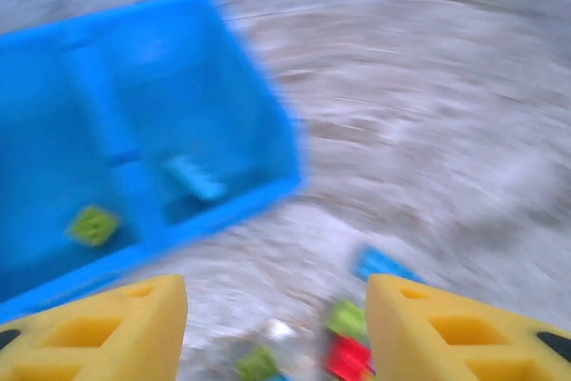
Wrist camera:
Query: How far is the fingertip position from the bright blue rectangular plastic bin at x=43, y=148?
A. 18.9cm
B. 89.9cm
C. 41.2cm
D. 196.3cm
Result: C
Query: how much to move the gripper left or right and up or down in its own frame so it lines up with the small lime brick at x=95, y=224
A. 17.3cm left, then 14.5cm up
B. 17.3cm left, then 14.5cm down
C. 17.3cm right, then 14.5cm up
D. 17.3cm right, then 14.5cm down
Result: B
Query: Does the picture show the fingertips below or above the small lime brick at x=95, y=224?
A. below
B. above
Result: A
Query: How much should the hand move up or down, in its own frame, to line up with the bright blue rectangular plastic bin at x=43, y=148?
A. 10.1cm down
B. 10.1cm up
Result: A
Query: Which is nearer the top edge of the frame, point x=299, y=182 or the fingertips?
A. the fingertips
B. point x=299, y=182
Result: B
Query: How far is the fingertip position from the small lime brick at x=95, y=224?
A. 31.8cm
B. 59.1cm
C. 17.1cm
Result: A
